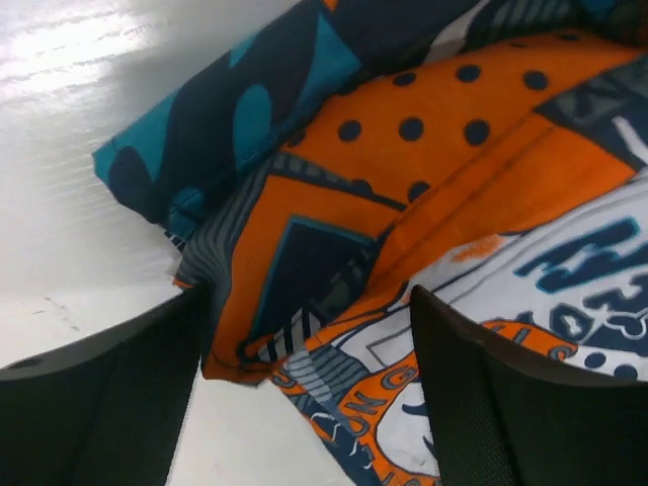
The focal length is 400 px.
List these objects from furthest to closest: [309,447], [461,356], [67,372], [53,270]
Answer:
[309,447]
[53,270]
[461,356]
[67,372]

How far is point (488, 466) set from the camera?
75mm

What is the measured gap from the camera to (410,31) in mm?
106

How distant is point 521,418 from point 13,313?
0.175 m

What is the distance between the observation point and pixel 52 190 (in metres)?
0.128

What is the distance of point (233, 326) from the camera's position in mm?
125

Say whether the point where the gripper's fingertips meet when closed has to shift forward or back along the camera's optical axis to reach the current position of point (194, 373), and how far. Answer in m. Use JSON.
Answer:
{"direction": "back", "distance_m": 0.021}

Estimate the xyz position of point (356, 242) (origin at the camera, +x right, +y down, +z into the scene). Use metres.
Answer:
(0.009, -0.001, 0.112)

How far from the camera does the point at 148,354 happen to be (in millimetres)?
95

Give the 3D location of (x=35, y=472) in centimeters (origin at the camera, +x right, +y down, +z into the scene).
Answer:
(-4.6, 3.6, 6.2)

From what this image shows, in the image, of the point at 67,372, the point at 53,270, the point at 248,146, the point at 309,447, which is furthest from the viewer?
the point at 309,447

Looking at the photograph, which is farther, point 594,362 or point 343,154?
point 594,362

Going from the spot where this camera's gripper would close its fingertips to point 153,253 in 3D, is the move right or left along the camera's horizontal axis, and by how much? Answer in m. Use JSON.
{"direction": "left", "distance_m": 0.058}

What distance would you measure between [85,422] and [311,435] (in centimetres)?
19.2

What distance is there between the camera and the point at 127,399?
0.084 metres

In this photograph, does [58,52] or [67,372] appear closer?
[67,372]

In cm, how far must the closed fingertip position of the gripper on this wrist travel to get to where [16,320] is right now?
11.5

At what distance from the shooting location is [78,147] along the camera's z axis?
12.2 cm

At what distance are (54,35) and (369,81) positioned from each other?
87mm

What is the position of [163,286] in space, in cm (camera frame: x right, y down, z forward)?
(-6.4, 1.6, 15.7)

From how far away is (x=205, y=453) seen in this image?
22.6 centimetres

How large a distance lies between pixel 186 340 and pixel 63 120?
7.7 cm

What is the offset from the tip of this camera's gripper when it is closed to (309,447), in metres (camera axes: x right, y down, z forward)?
(-0.003, 0.109, 0.095)

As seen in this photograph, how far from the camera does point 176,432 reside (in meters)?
0.113

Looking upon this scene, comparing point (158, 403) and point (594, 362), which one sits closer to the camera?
point (158, 403)

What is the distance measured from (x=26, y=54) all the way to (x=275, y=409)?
0.621 ft

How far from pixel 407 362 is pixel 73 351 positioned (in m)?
0.123
